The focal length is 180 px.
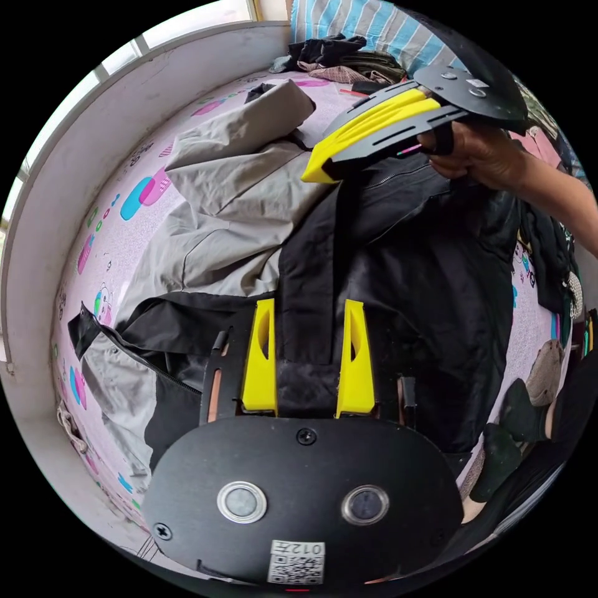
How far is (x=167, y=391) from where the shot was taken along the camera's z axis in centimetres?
19.5

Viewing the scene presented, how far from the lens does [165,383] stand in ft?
0.643

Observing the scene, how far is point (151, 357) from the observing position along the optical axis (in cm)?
19.5
